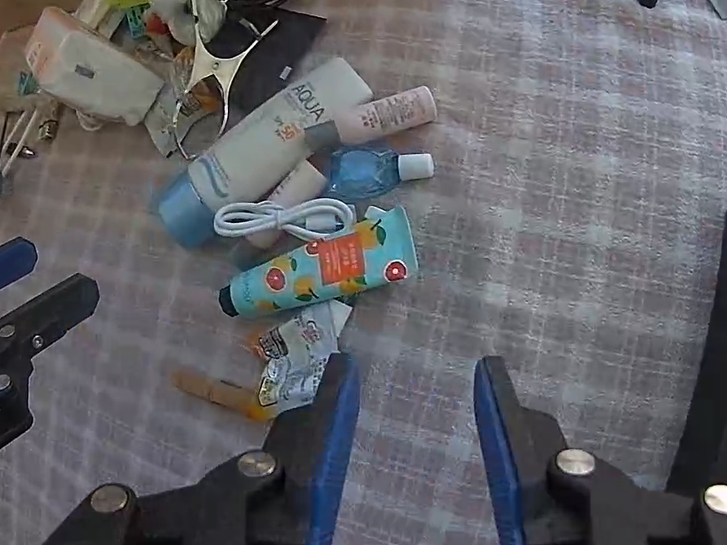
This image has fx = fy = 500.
Width of the small blue bottle at 365,171 please. A rough figure will do. Answer: Maybe 3 centimeters.
Give me the longest visible dimension of the small blue bottle at 365,171. A rough figure will do. Answer: Maybe 6 centimeters.
Distance from the fruit-print hand cream tube at 370,256 to the small blue bottle at 365,171? A rough figure will do. Answer: About 5 centimeters.
Need depth of the small blue bottle at 365,171 from the camera. A rough figure will do. Answer: I'd estimate 26 centimeters.
